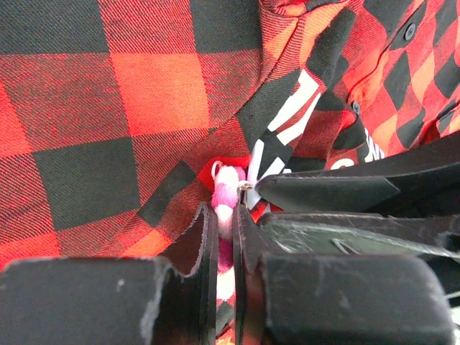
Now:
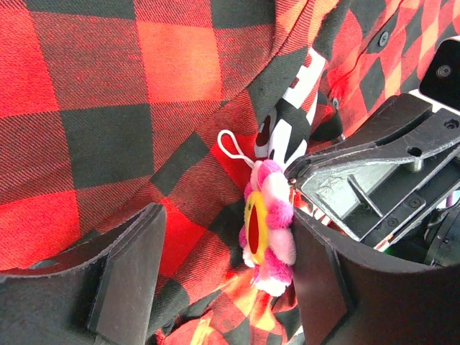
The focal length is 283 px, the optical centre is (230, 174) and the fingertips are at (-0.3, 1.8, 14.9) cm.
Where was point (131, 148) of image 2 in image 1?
[114, 183]
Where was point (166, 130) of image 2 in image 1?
[151, 161]
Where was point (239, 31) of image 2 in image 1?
[226, 55]
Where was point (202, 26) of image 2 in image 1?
[185, 52]
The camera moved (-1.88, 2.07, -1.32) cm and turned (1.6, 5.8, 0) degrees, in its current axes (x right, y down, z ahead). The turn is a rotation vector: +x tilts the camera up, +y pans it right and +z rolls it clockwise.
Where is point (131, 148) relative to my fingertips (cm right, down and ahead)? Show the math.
In image 1: (114, 183)
Lens distortion: small
Corrected for the turn = (114, 183) rotated by (-1.6, -5.8, 0) degrees = (79, 192)
Shift in x = 79 - 131 = -52 px
Pixels from centre = 79 - 230 = -151 px
Depth = (focal length · move right - pixels from centre · move ahead) / shift = (283 · (-1.88) - (-151) · (-1.32)) / (-52) = (-532.04 - 199.32) / (-52) = -731.36 / (-52) = 14.1 cm
Right of the camera = (x - centre x) · depth / focal length = (131 - 230) · 14.1 / 283 = -4.9 cm
Down from the camera = (y - centre y) · depth / focal length = (148 - 174) · 14.1 / 283 = -1.3 cm
Offset = (right, down, depth) - fingertips = (-4.9, -1.3, 14.1) - (-0.3, 1.8, 14.9) = (-4.6, -3.1, -0.8) cm
Between the fingers? no
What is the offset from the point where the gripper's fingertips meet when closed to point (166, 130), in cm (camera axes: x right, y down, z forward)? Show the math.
In image 1: (151, 161)
Lens distortion: small
Corrected for the turn = (151, 161) rotated by (-1.6, -5.8, 0) degrees = (119, 169)
Shift in x = 119 - 166 = -47 px
Pixels from centre = 119 - 230 = -111 px
Depth = (focal length · move right - pixels from centre · move ahead) / shift = (283 · (-1.88) - (-111) · (-1.32)) / (-47) = (-532.04 - 146.52) / (-47) = -678.56 / (-47) = 14.4 cm
Right of the camera = (x - centre x) · depth / focal length = (166 - 230) · 14.4 / 283 = -3.3 cm
Down from the camera = (y - centre y) · depth / focal length = (130 - 174) · 14.4 / 283 = -2.2 cm
Offset = (right, down, depth) - fingertips = (-3.3, -2.2, 14.4) - (-0.3, 1.8, 14.9) = (-3.0, -4.0, -0.5) cm
Between the fingers? no
